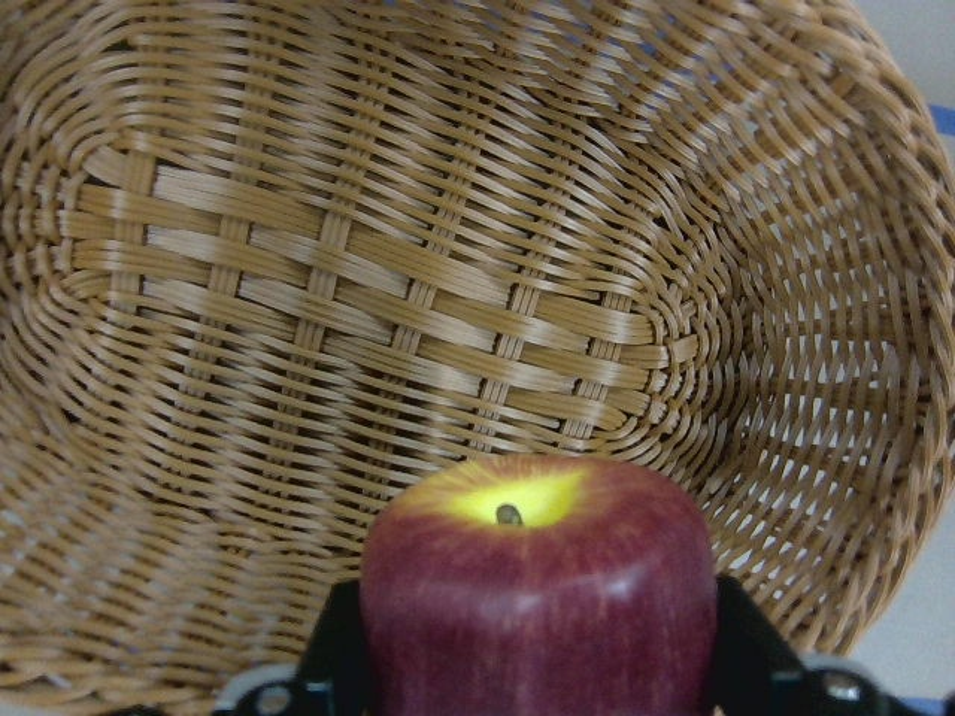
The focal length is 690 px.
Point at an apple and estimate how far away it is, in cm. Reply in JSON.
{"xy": [539, 585], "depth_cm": 11.0}
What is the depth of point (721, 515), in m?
0.257
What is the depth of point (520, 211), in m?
0.240
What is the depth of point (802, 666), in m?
0.109
